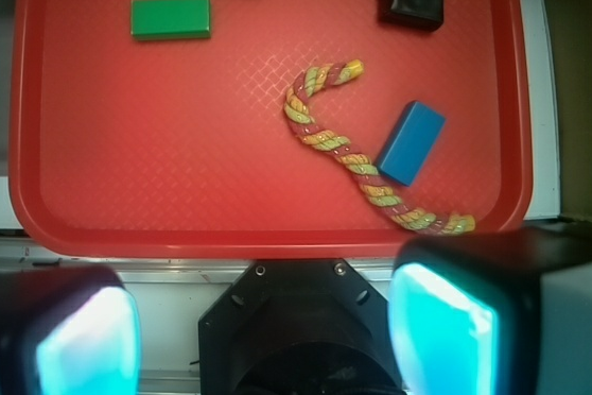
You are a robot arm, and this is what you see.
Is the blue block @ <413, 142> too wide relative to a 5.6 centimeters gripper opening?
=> no
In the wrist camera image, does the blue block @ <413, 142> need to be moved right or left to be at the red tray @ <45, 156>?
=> left
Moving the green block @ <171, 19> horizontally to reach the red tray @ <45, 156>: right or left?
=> left
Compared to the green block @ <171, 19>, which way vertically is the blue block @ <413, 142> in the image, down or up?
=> down
